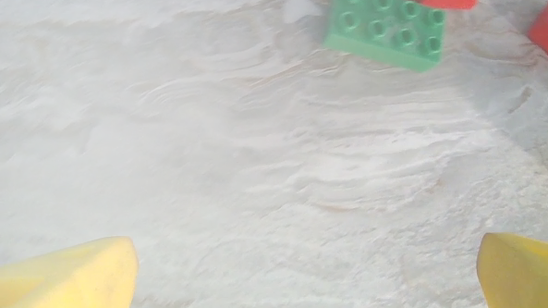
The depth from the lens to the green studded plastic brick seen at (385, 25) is 7.4 in.
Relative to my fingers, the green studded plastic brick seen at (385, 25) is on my right.
